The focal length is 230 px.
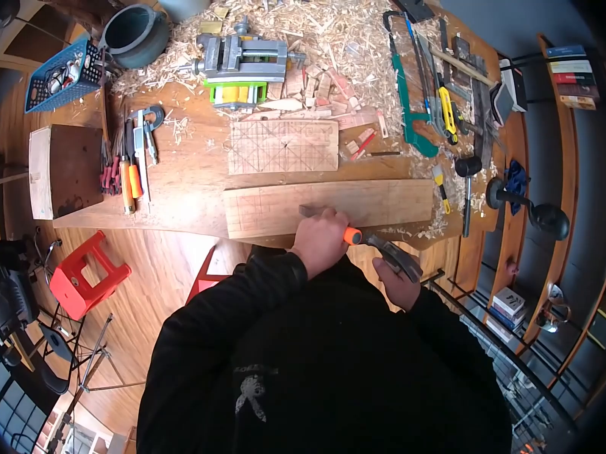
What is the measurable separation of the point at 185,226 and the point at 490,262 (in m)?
1.939

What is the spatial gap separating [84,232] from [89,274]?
31.5 cm

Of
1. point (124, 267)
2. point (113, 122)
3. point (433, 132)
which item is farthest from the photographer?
point (124, 267)

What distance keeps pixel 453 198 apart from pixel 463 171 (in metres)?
0.096

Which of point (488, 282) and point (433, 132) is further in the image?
point (488, 282)

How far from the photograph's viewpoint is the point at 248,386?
6.94 inches

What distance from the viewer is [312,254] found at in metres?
0.368

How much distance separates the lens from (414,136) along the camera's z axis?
1.711 feet

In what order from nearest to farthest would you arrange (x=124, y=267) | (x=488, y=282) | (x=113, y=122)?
(x=113, y=122) → (x=124, y=267) → (x=488, y=282)

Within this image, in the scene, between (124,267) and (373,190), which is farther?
(124,267)

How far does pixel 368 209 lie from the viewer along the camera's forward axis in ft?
1.826

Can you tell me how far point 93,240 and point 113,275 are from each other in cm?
25.5

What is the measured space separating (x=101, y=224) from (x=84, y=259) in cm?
121.8

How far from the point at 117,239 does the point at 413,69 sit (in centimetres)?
174.5

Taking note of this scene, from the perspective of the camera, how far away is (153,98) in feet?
1.357

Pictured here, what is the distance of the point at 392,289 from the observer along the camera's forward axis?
343mm

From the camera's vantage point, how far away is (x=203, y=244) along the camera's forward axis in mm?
1245

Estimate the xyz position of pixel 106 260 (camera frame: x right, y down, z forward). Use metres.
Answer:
(-1.181, 0.209, 1.030)

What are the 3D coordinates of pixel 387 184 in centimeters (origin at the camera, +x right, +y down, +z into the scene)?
(21.3, -10.5, 55.6)

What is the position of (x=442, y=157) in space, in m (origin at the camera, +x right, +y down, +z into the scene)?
(0.406, -0.197, 0.566)

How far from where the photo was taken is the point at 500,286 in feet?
3.620

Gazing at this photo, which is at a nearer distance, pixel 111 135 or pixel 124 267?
pixel 111 135

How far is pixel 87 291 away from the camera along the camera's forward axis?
0.839 meters
